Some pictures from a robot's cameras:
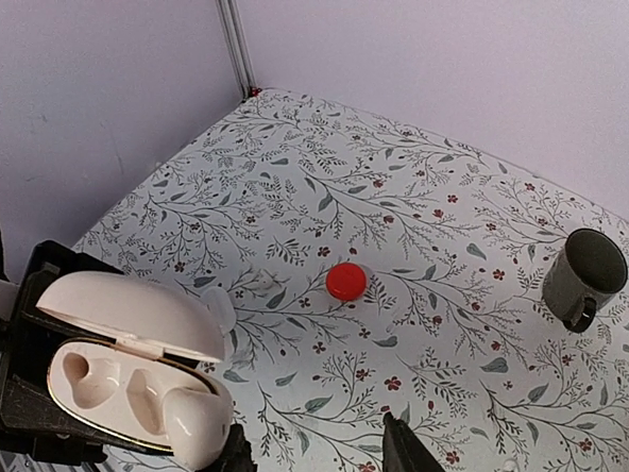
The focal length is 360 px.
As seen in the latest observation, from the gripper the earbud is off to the left.
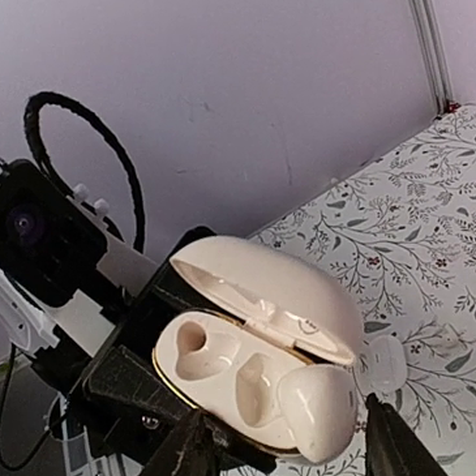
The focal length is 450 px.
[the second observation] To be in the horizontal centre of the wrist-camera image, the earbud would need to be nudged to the left.
